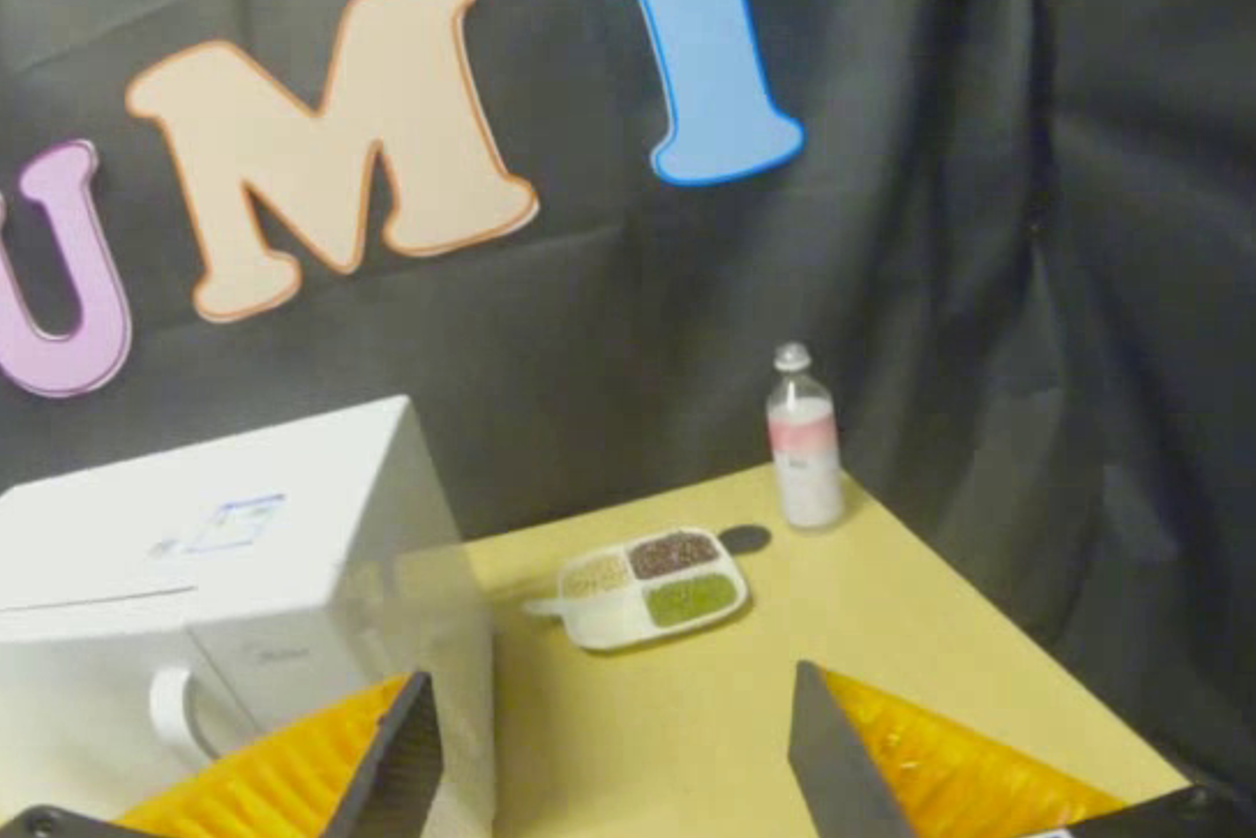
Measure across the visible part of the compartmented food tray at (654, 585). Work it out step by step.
Real size ≈ 16.5 cm
Edges: (555, 617), (737, 565)
Size in the image = √((737 − 555)² + (617 − 565)²) = 189 px
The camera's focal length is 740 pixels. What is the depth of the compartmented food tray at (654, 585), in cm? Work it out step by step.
Depth = focal length × real size / size in the image = 740 × 16.5 / 189 = 64.6 cm
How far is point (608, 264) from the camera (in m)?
0.714
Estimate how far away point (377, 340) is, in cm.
70.9
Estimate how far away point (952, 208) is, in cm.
73.7
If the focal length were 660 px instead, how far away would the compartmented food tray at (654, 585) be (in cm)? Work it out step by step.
Depth = focal length × real size / size in the image = 660 × 16.5 / 189 = 57.6 cm
